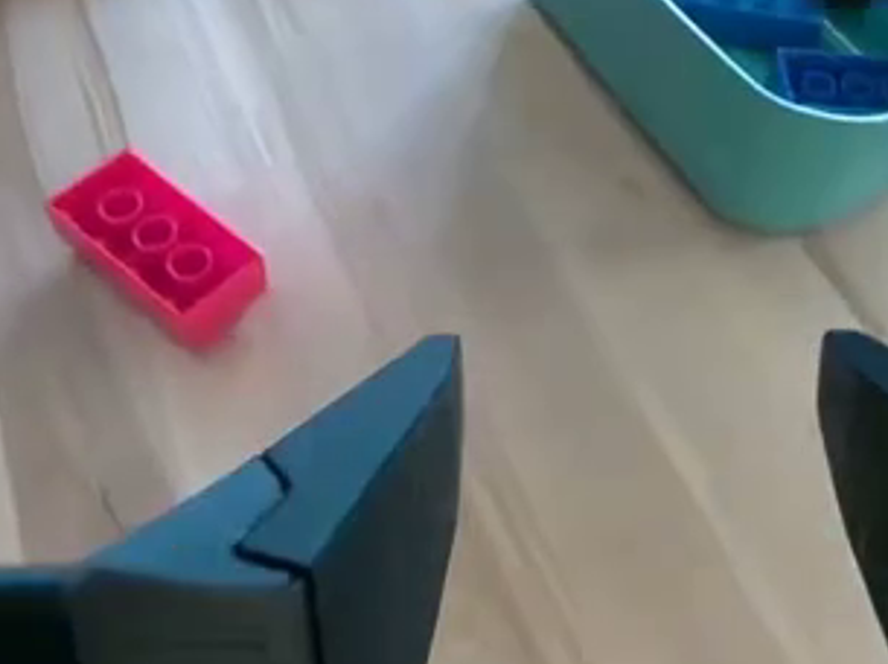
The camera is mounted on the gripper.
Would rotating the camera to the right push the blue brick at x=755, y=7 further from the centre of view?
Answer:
no
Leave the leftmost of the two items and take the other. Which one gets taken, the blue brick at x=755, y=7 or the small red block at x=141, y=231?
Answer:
the blue brick
